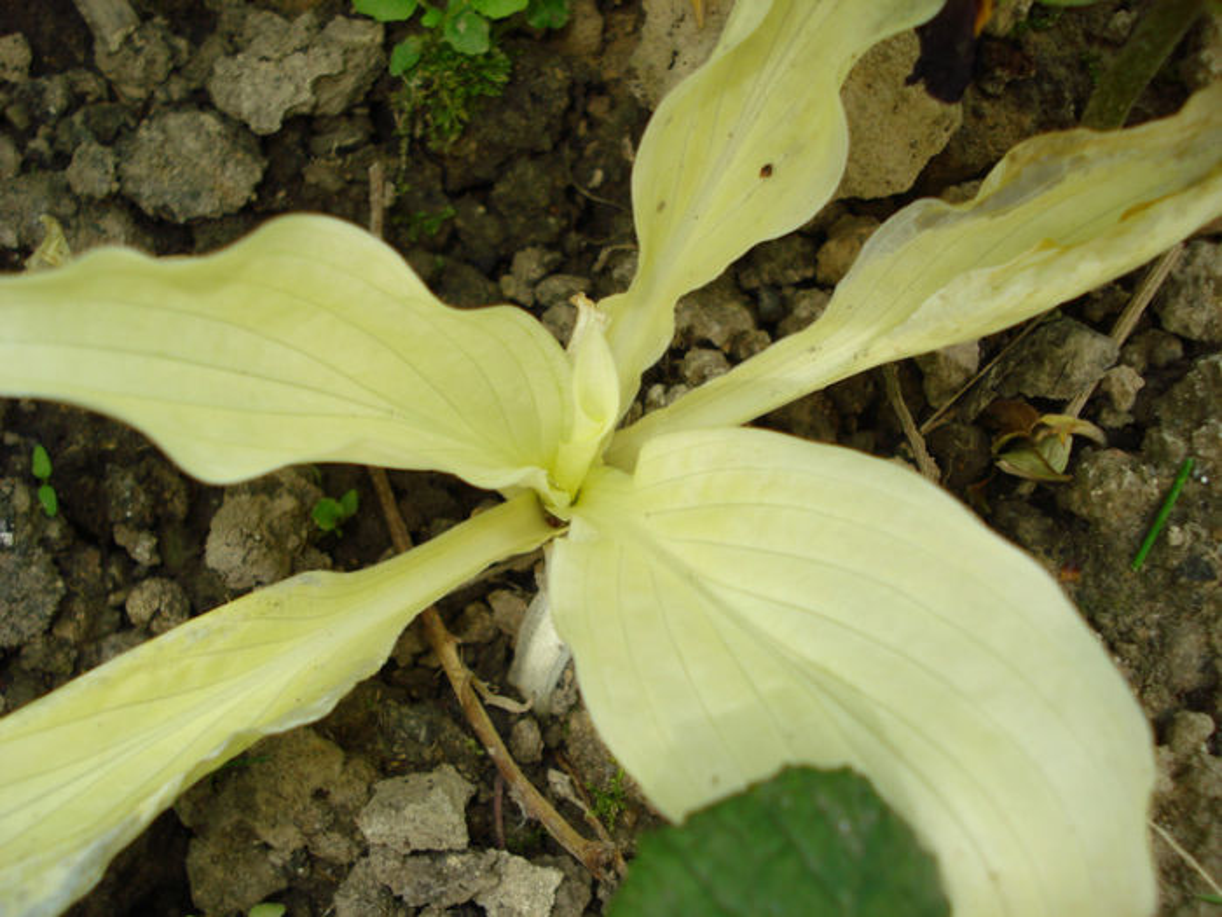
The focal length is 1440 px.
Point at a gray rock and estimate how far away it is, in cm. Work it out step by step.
Position in the image: (271, 818)
Edge pixels: (191, 881), (358, 758)
Size in pixels = sqrt((358 - 191)**2 + (881 - 758)**2) = 207 px
True size ~ 4.2 cm
Depth = focal length * true size / size in pixels = 1440 * 4.2 / 207 = 29.2 cm
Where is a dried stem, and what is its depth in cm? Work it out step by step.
Position in the image: (468, 682)
Edge pixels: (374, 168), (599, 875)
Size in pixels = sqrt((599 - 374)**2 + (875 - 168)**2) = 742 px
True size ~ 15.1 cm
Depth = focal length * true size / size in pixels = 1440 * 15.1 / 742 = 29.3 cm
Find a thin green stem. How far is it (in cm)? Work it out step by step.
Position in the image: (1163, 514)
Edge pixels: (1133, 570), (1191, 456)
Size in pixels = sqrt((1191 - 1133)**2 + (570 - 456)**2) = 128 px
True size ~ 2.6 cm
Depth = focal length * true size / size in pixels = 1440 * 2.6 / 128 = 29.2 cm
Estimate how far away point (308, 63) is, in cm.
32.2
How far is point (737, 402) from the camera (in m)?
0.281
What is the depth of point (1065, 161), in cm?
26.6
